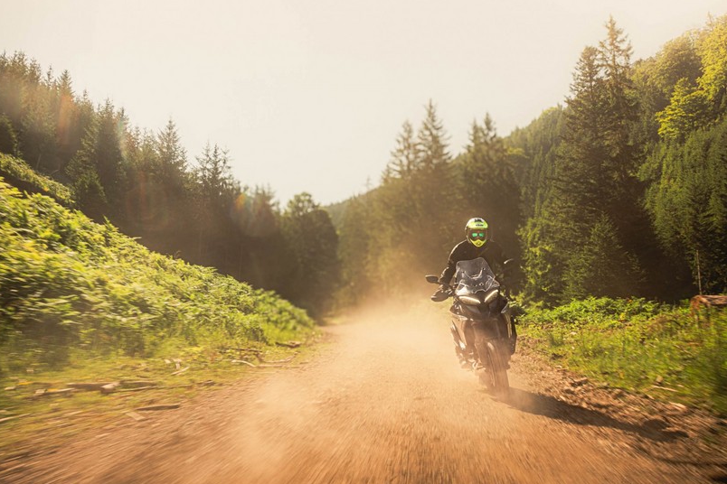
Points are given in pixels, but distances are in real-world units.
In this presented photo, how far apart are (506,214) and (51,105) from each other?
4108 cm

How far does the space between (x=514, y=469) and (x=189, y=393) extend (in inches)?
165

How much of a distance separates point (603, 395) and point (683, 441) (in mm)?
2002

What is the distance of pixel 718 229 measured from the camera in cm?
2415

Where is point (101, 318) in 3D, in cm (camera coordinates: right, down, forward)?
(-514, 149, 691)

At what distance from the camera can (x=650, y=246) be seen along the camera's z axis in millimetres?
22929

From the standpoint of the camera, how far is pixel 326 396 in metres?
5.27

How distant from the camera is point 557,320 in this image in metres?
15.7

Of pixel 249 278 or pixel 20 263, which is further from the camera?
pixel 249 278

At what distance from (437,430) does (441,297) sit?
3.58 meters

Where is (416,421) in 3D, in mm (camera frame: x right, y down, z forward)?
(554, 1943, 4166)

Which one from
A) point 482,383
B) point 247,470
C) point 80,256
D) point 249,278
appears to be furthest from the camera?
point 249,278

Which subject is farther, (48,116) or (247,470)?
(48,116)

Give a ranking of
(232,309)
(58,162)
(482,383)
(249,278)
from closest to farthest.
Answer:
(482,383), (232,309), (58,162), (249,278)

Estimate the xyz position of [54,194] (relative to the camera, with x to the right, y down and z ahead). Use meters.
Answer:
(-12.60, -1.94, 13.98)

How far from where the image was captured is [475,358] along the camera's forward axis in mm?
6158

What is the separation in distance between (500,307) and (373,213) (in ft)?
140

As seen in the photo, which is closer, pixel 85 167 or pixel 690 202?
pixel 85 167

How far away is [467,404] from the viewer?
16.2 ft

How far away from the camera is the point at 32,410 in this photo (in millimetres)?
3665

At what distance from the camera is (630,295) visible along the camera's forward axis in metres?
21.7

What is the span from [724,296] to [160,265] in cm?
2033

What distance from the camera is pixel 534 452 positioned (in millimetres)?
3330
